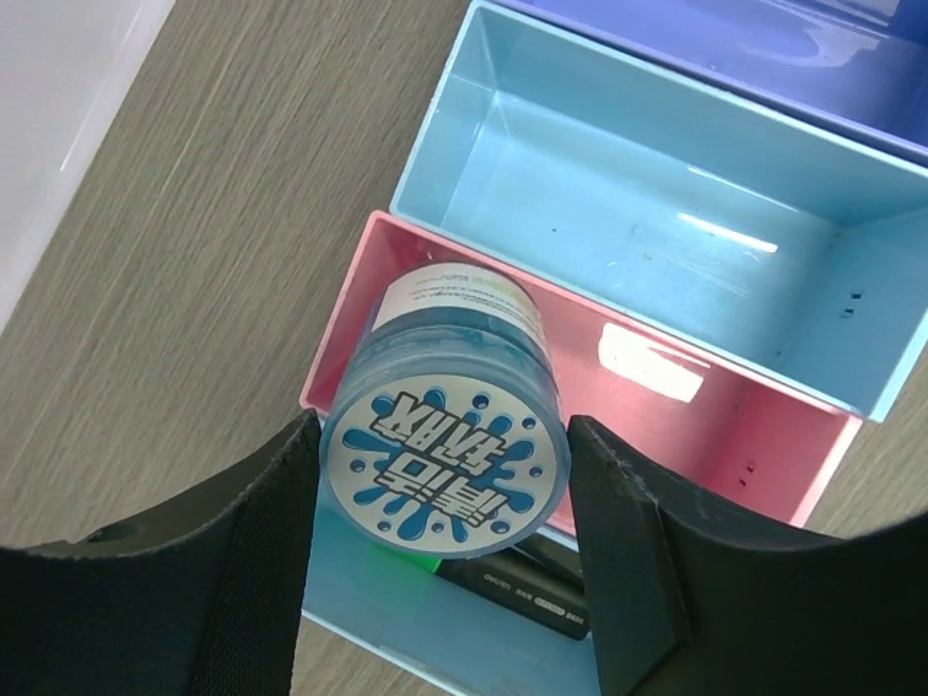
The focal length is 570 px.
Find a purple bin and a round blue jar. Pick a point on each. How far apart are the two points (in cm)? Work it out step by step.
Purple bin: at (838, 64), depth ≈ 22.7 cm
Round blue jar: at (445, 456), depth ≈ 13.6 cm
Difference across the image ≈ 21.0 cm
Depth difference = 22.7 - 13.6 = 9.1 cm
Straight-line distance = √(difference across the image² + depth difference²) = √(21.0² + 9.1²) = 22.9 cm
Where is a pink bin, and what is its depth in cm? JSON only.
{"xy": [756, 441], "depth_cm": 22.3}
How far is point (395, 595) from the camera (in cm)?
23.4
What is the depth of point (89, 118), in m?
0.281
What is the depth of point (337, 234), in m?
0.269
